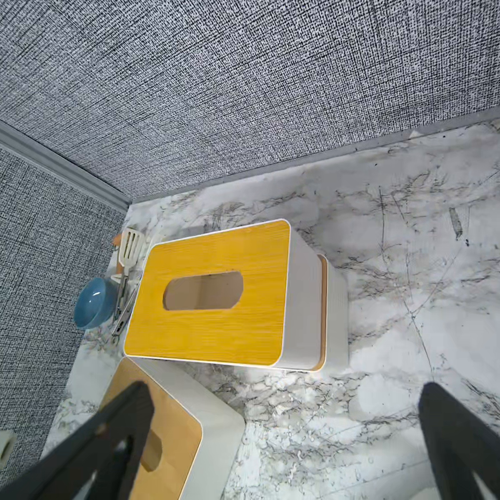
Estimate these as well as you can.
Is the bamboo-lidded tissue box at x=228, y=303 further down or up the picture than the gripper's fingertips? up
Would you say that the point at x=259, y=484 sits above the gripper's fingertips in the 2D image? no
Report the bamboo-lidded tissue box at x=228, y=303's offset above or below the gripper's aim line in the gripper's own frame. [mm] 91 mm down
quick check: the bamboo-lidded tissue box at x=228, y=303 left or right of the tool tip left
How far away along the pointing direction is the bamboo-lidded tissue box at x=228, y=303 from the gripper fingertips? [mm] 167 mm
